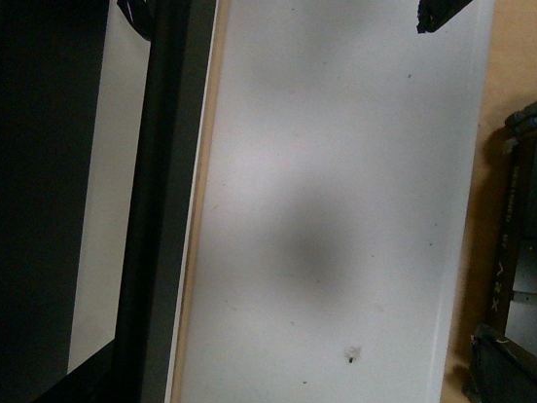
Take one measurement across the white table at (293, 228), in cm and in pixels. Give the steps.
Physical size: about 15.9 cm
Endpoints: (196, 218), (462, 248)
Apparent size = sqrt((462 - 196)^2 + (248 - 218)^2) = 268 px
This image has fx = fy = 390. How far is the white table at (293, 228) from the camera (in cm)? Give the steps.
Depth = focal length * physical size / apparent size = 390 * 15.9 / 268 = 23.1 cm
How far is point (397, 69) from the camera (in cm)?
21.9
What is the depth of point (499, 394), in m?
0.088
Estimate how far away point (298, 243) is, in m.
0.235
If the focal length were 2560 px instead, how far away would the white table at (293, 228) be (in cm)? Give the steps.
Depth = focal length * physical size / apparent size = 2560 * 15.9 / 268 = 151.9 cm
